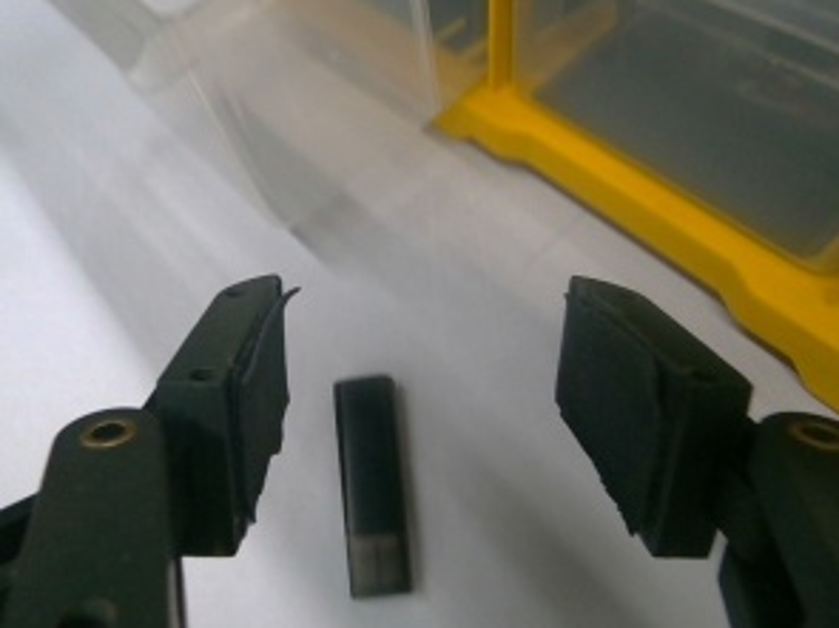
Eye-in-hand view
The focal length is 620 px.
the bar near (368,484) major axis length (millimeters): 59
depth reading for the organizer near (769,140) (millimeters): 148
the bar near (368,484) measured width (millimeters): 18
